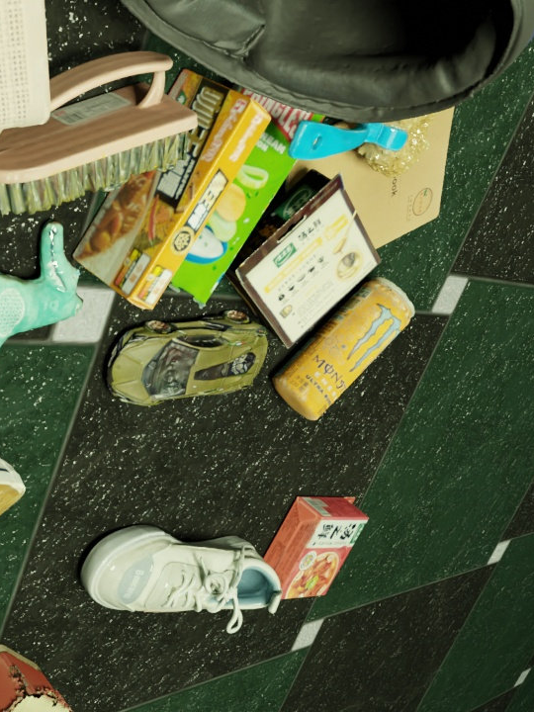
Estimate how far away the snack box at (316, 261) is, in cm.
75.0
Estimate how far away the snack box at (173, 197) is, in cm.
61.7
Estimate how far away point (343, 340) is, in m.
0.840
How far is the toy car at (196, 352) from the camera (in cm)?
75.1
